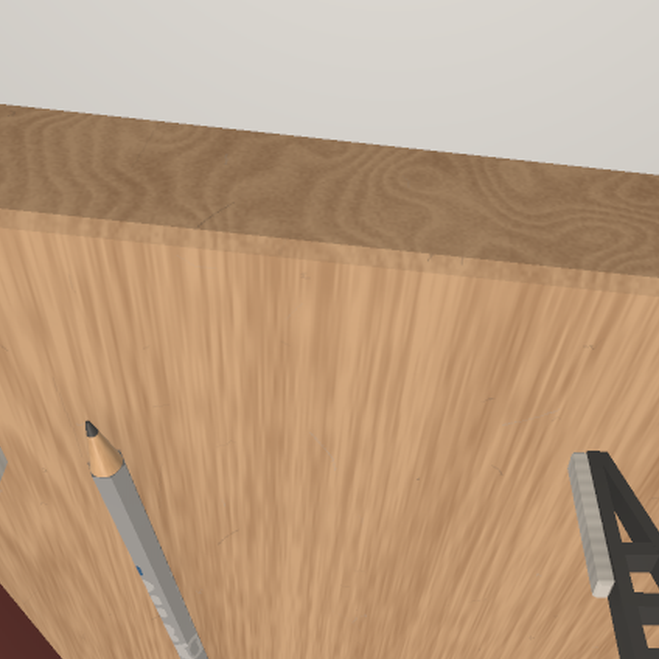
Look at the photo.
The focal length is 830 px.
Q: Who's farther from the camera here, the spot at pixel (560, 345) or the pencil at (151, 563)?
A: pencil at (151, 563)
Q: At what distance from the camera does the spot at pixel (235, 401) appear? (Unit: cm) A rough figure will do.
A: 15
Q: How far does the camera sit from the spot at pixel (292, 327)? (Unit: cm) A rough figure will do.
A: 13
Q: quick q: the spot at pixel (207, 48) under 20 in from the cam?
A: No.
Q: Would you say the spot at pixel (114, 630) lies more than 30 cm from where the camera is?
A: No.
